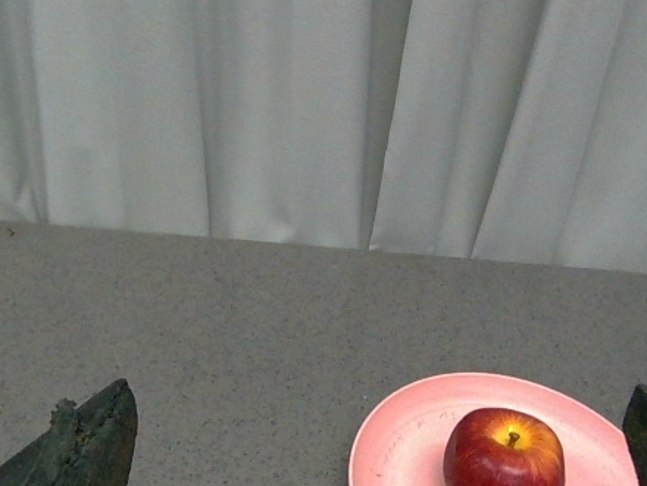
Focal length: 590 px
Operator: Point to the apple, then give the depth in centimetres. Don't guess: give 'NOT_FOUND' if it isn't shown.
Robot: <505, 469>, 34.7 centimeters
